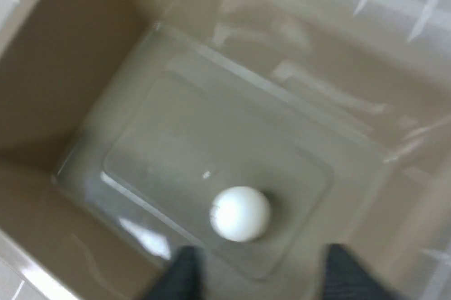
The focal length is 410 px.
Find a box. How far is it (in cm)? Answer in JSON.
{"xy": [43, 90], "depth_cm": 33.3}
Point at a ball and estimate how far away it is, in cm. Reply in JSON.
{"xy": [240, 213], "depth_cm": 30.1}
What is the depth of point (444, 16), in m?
0.340
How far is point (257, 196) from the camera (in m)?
0.312
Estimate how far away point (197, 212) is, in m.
0.351
